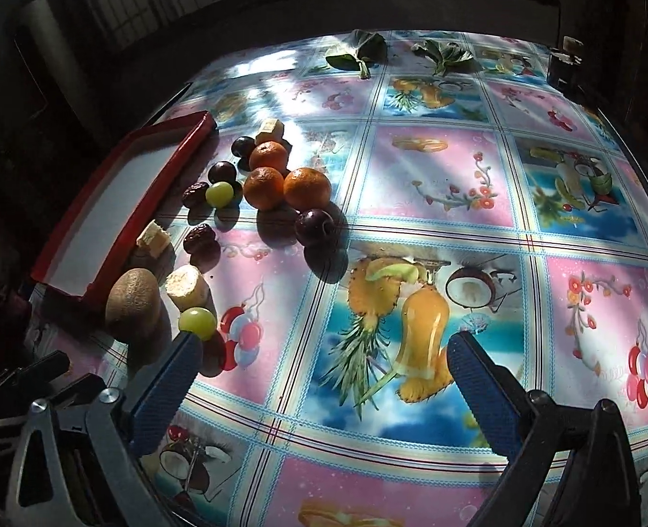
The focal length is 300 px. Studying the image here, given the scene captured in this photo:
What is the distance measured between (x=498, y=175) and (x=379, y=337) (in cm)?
17.3

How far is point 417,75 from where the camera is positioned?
34.2 cm

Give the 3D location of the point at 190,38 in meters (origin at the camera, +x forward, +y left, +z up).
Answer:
(1.125, 0.725, 1.207)

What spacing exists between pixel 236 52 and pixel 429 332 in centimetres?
74.3

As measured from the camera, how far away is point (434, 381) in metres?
0.14

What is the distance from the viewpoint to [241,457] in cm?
13.6

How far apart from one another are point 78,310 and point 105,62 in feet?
6.92

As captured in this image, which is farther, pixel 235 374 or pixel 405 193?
pixel 405 193

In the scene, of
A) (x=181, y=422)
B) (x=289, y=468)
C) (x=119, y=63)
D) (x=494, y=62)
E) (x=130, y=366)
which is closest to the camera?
(x=289, y=468)

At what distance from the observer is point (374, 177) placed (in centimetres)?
24.0

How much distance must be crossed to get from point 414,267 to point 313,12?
136.7 cm

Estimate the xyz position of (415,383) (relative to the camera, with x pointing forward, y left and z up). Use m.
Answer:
(0.146, -0.050, -0.065)

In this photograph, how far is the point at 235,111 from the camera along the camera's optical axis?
38.4cm

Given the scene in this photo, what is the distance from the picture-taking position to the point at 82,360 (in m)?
0.19

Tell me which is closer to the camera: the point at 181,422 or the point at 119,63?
the point at 181,422

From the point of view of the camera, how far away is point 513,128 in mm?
244

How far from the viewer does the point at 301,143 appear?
0.29 meters

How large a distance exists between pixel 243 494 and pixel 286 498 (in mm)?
25

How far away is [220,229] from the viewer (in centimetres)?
24.5

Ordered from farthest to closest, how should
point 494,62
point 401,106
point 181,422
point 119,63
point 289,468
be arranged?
point 119,63 > point 494,62 > point 401,106 > point 181,422 > point 289,468

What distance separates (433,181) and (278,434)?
21.5 cm

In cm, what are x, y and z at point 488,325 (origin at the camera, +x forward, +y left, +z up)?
(15.3, -9.8, -3.7)

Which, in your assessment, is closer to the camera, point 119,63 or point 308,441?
point 308,441
